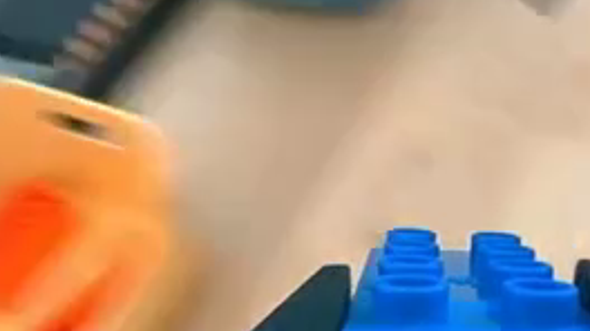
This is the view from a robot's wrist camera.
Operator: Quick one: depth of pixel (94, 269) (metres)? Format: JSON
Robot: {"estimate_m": 0.374}
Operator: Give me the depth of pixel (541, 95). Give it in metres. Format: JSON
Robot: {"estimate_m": 0.358}
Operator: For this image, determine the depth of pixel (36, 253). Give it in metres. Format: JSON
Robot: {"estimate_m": 0.373}
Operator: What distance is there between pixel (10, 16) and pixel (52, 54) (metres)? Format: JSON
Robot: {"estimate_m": 0.257}
